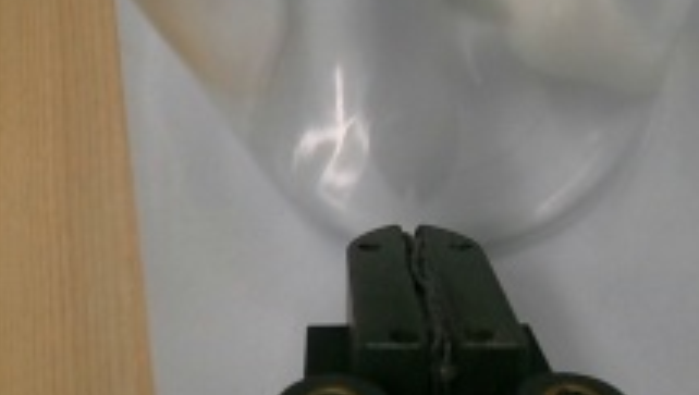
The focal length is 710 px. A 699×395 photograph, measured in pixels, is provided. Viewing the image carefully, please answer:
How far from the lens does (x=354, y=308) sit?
8.4cm

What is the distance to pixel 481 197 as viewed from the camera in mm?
127

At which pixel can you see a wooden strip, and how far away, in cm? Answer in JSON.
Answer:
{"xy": [24, 249], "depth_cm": 17.0}

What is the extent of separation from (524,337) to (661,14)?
0.294 feet

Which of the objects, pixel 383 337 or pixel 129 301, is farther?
pixel 129 301

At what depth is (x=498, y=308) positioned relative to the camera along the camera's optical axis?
3.21 inches

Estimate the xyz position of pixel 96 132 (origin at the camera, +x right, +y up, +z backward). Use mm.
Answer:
(-63, 16, -177)

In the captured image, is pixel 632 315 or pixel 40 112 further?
pixel 40 112

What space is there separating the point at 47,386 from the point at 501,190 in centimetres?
10.7

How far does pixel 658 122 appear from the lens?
13.1 centimetres

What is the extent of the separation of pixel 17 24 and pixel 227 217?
99 mm

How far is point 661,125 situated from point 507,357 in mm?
75

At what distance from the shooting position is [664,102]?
0.433 feet

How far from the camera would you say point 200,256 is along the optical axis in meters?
0.142

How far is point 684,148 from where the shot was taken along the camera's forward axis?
0.127 meters

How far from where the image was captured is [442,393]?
76 mm

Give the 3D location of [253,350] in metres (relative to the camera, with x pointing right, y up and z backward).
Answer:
(-0.018, -0.029, -0.132)

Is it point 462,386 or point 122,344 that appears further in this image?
point 122,344

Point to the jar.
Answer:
(426, 89)
